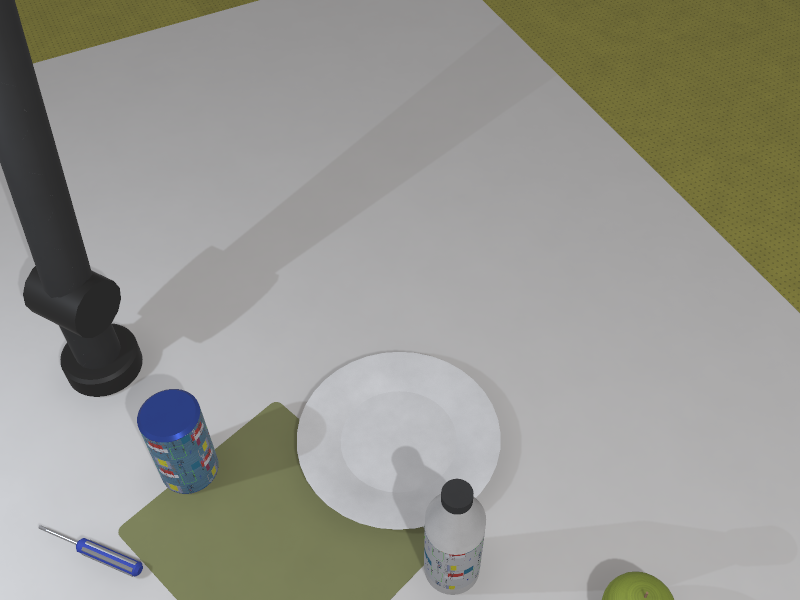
> Do you think the can at (178, 440) or point (425, 371) is closer to the camera?
The can at (178, 440)
> how far the bottle at (454, 538) from the can at (178, 440)
30.4cm
> Which lies at the greater depth: the bottle at (454, 538) or the plate at (396, 437)?
The plate
> Is the distance from the camera to point (17, 61) greater than the distance to the screwdriver at (103, 554)? (yes/no)
No
